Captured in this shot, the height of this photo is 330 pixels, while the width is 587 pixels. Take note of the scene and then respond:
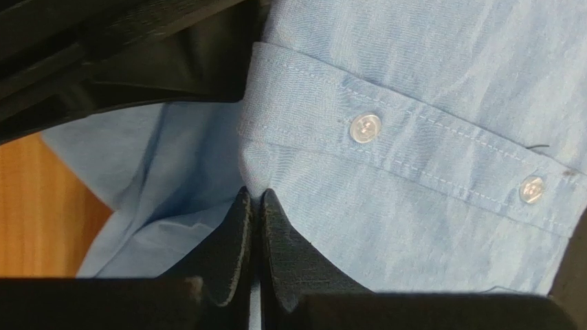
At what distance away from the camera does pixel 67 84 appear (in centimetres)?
10.8

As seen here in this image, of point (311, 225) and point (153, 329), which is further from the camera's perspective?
point (311, 225)

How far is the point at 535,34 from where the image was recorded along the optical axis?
0.641 feet

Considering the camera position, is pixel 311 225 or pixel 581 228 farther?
pixel 581 228

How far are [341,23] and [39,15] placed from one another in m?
0.098

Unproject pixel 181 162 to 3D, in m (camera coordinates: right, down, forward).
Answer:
(-0.051, -0.001, 0.197)

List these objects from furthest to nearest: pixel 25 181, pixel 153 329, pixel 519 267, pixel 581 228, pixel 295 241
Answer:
1. pixel 581 228
2. pixel 519 267
3. pixel 25 181
4. pixel 295 241
5. pixel 153 329

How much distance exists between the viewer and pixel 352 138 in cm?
16.6

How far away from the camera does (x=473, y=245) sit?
8.12 inches

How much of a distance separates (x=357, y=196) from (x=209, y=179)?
0.069 meters

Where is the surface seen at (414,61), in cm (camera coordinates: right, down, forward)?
(4.6, -4.0, 17.3)

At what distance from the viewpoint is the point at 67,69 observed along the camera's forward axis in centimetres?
10.6

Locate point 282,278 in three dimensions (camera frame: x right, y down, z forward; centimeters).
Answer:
(-0.2, 2.0, 7.9)

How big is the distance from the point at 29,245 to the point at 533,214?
0.236 metres

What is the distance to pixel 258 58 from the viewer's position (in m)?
0.145

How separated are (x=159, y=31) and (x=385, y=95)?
0.090m

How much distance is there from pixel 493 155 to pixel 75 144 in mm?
178

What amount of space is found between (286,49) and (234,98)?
0.039 m

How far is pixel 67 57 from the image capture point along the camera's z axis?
102mm

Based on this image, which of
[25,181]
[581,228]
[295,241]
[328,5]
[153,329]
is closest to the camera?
[153,329]

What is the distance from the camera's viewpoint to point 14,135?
0.381 ft

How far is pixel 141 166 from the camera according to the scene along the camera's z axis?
7.61 inches

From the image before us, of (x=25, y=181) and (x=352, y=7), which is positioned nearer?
(x=352, y=7)
